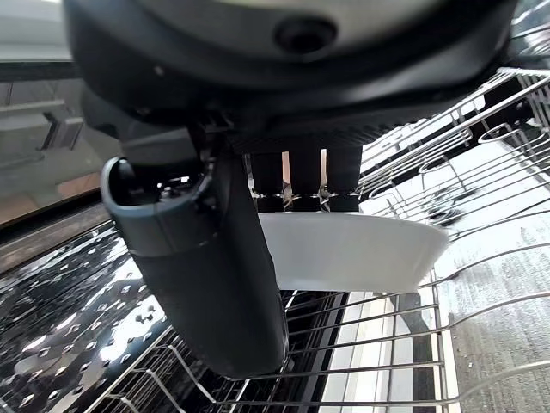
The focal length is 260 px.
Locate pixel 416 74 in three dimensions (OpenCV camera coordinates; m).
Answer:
(0.025, -0.025, 0.046)

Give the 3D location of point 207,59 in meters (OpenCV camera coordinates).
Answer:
(-0.011, -0.026, 0.044)

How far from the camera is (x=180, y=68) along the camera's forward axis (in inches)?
1.74

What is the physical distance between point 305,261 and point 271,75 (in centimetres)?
9.4

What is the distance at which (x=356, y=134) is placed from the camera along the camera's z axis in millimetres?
72

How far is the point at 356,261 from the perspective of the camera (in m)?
0.126

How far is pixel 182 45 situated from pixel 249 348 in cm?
7.3

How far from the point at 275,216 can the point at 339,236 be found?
3.2 centimetres

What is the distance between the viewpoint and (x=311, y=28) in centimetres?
4.2

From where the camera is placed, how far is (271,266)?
0.075 meters

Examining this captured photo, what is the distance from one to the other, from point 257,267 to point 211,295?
0.043ft

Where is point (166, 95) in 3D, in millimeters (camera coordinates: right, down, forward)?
(-19, -22, 47)

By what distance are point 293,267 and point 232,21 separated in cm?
10.2

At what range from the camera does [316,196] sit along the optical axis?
13.1 cm

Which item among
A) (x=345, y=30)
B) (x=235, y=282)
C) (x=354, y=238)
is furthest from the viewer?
(x=354, y=238)

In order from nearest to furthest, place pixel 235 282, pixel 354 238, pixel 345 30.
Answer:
pixel 345 30
pixel 235 282
pixel 354 238

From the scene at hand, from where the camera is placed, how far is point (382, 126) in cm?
6.3

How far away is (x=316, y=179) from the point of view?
126 millimetres

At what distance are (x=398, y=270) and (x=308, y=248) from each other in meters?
0.046

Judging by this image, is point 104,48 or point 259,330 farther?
point 259,330

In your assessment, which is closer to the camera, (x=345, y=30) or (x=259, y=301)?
(x=345, y=30)

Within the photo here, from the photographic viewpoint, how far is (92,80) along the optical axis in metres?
0.046

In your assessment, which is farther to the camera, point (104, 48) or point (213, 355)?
point (213, 355)
